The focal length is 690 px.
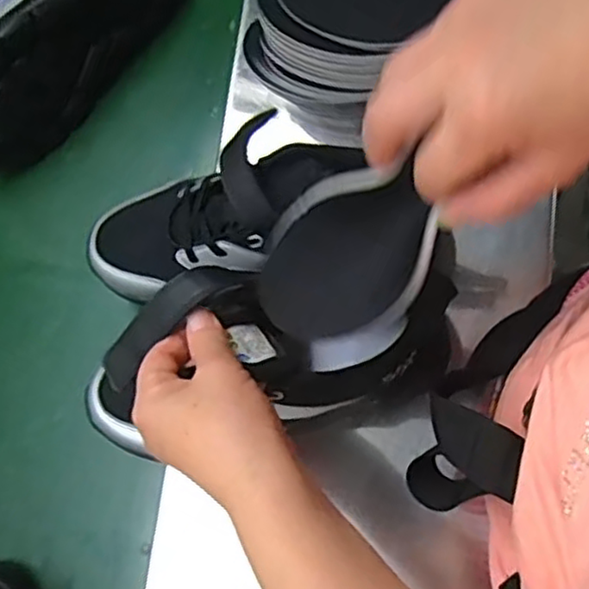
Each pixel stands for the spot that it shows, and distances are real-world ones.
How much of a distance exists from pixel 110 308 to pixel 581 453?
0.351 meters

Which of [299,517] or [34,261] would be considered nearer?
[299,517]

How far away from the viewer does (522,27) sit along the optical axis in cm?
24.1

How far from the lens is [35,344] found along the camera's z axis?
51.3 centimetres

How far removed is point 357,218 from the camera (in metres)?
0.324

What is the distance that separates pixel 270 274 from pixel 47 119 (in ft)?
0.950

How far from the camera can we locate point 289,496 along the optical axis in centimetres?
28.9

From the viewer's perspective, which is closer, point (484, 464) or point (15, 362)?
point (484, 464)

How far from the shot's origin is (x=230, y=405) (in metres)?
0.311

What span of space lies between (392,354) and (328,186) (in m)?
0.112

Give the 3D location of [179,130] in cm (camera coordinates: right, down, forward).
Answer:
(-8.6, -12.4, 55.0)

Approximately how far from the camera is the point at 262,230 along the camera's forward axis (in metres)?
0.405

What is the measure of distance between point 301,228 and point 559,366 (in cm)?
13.3

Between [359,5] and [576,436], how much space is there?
12.97 inches

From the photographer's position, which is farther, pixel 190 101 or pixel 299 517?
pixel 190 101

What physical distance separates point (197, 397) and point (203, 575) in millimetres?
178

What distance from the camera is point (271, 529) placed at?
28.3 centimetres

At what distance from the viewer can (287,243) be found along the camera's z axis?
33.3cm

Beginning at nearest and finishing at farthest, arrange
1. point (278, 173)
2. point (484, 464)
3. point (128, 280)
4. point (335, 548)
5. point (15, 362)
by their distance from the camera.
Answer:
point (335, 548)
point (484, 464)
point (278, 173)
point (128, 280)
point (15, 362)

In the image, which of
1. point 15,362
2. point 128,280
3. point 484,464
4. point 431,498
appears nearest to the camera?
point 484,464

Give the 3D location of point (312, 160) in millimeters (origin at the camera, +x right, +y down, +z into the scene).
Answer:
(11, -75, 401)

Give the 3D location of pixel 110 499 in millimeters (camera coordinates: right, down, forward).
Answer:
(-128, 144, 482)

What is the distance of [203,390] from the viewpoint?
318 mm
